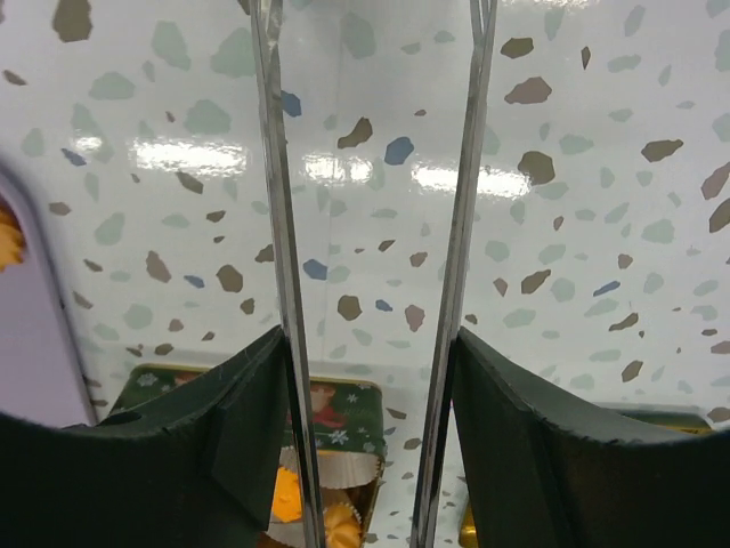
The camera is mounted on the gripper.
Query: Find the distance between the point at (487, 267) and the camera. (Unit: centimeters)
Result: 26 cm
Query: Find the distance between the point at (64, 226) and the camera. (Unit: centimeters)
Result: 24 cm
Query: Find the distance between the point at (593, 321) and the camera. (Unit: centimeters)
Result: 28 cm
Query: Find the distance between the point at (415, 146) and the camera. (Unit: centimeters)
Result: 22 cm
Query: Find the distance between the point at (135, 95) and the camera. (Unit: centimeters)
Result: 20 cm
